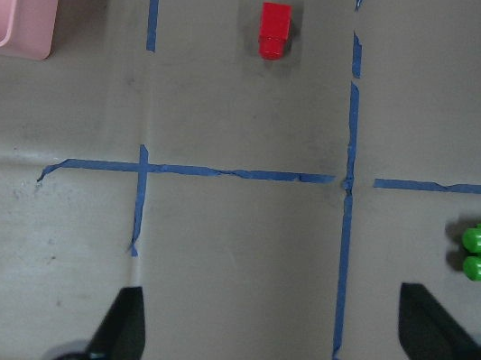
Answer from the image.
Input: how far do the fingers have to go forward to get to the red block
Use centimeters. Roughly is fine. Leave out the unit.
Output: 31
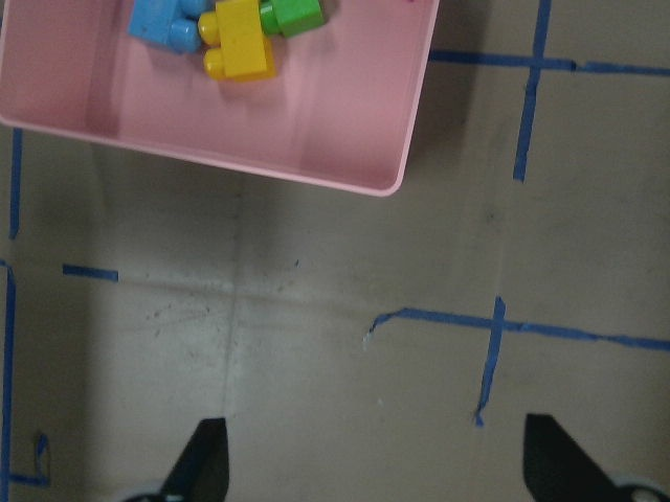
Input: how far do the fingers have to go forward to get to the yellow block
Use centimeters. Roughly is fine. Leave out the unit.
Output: 28
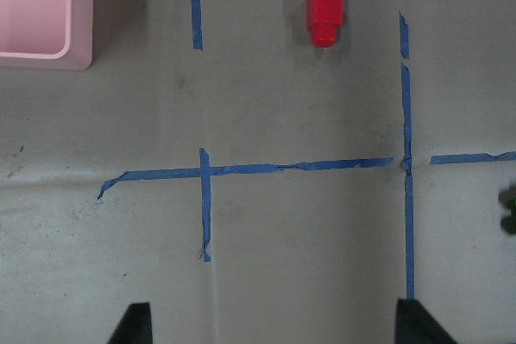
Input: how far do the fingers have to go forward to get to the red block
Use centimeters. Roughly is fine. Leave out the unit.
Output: 28
